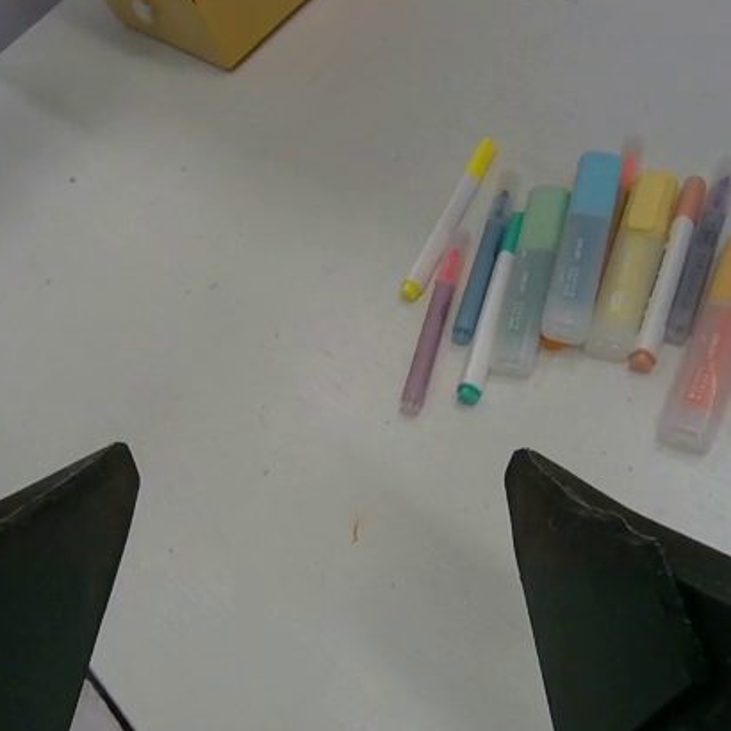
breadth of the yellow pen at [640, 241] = 0.023 meters
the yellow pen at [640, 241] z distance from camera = 0.367 meters
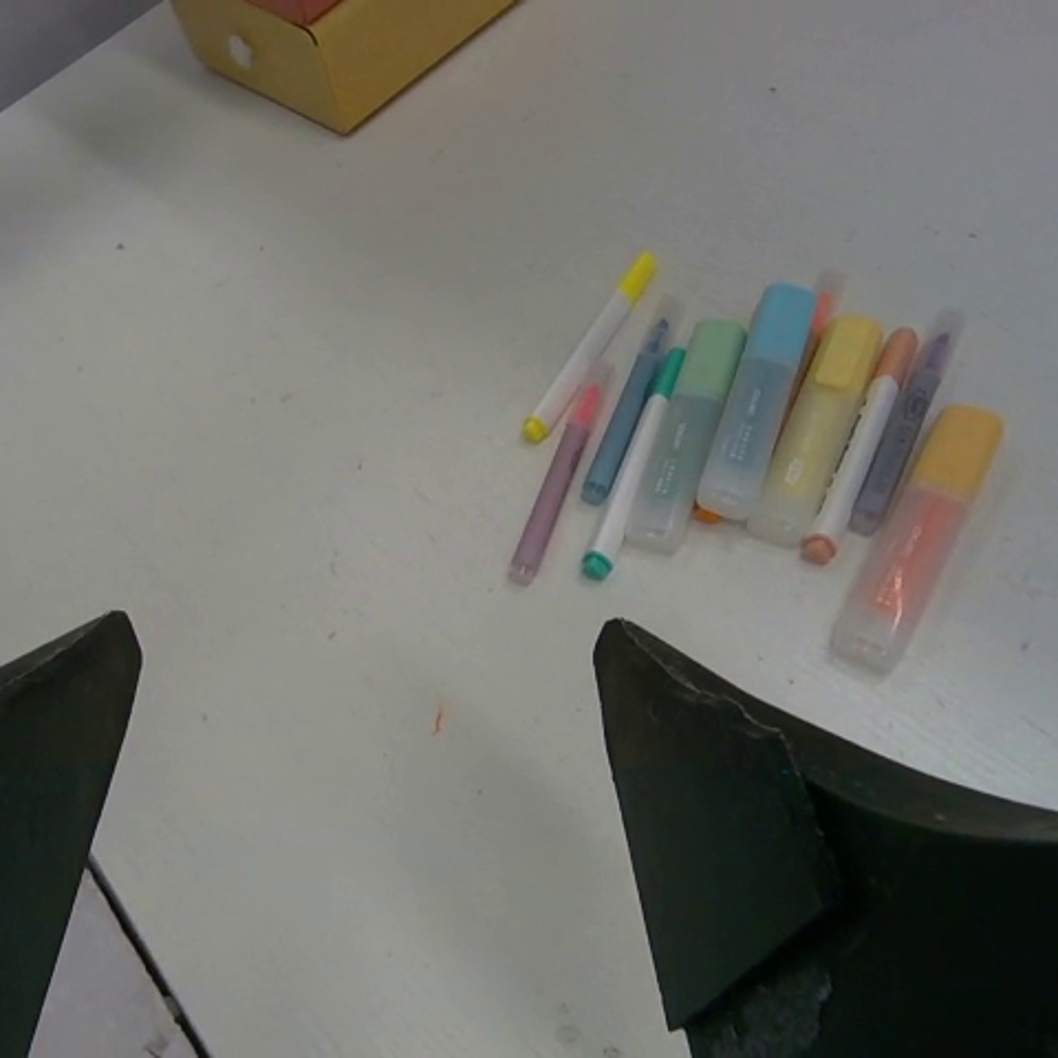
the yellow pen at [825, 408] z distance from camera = 0.362 meters
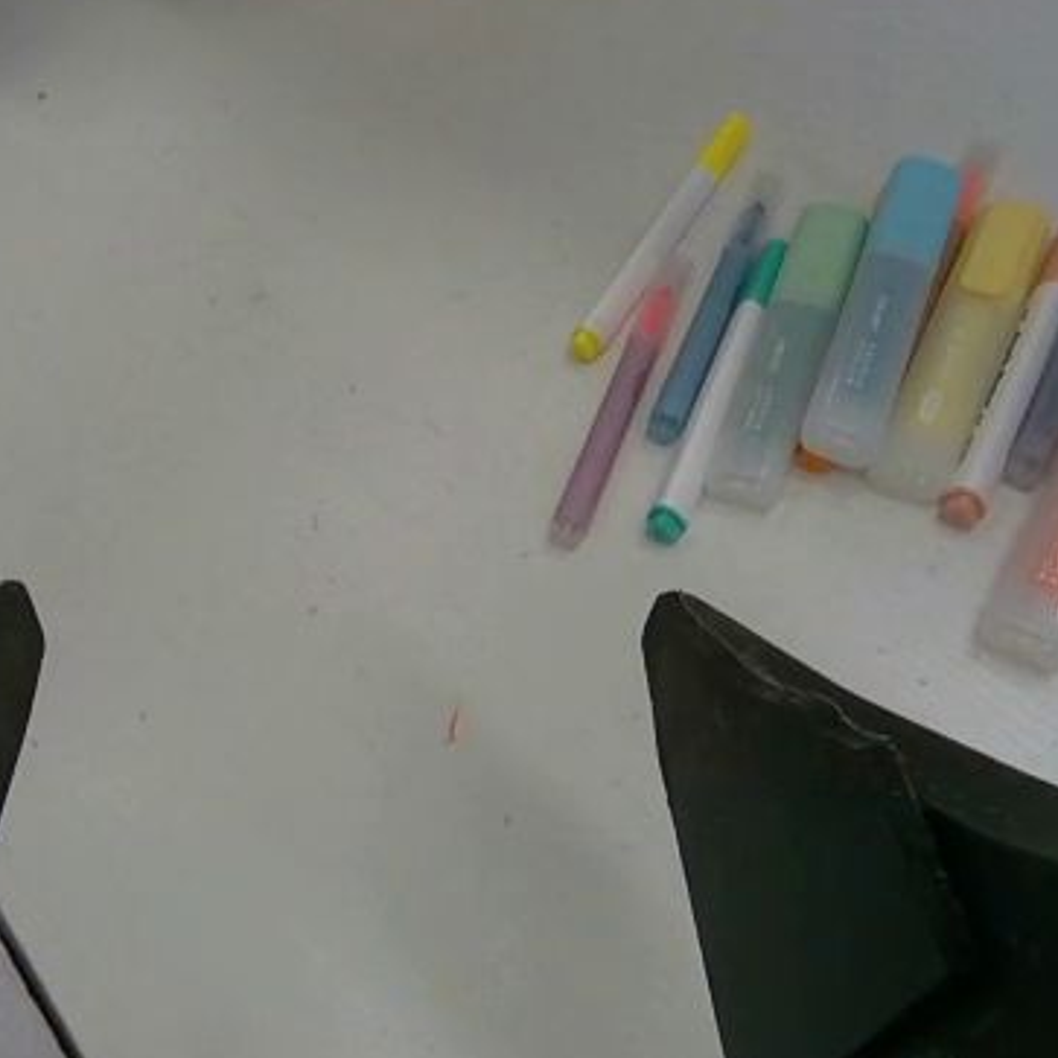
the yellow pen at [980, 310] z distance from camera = 0.363 meters
